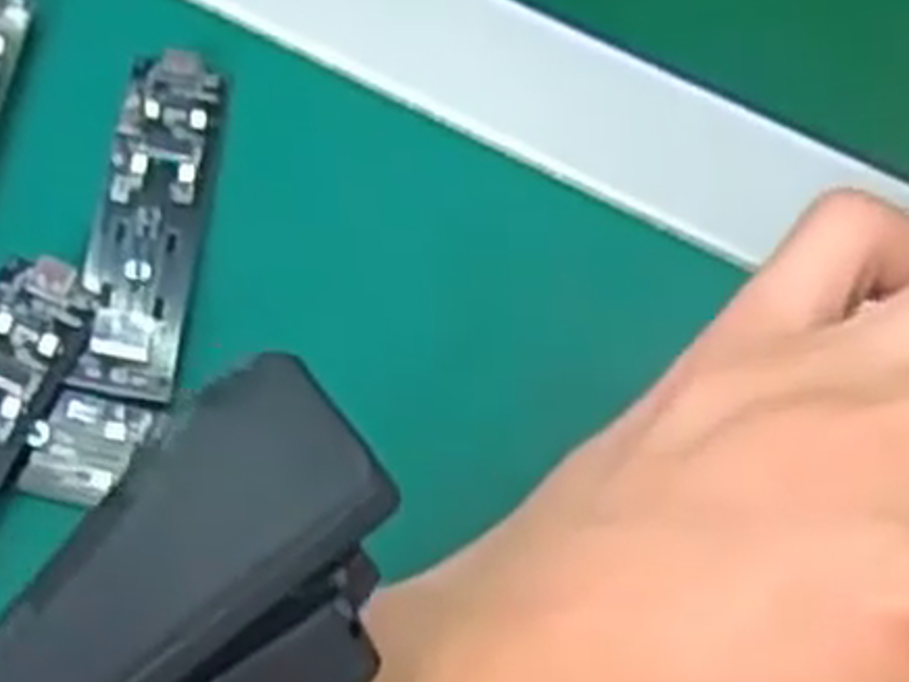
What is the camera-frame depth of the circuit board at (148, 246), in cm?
37.6
